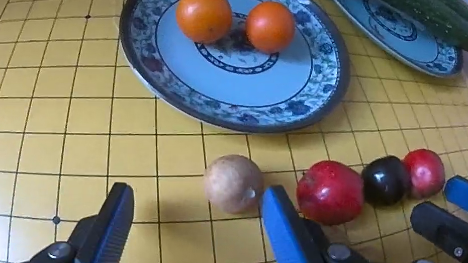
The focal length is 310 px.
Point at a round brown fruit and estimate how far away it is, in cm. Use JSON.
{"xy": [233, 183], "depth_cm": 12.0}
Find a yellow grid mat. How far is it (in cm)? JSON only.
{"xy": [33, 95], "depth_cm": 15.6}
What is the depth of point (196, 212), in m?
0.14
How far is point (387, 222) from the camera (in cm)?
14.2
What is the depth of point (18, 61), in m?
0.17
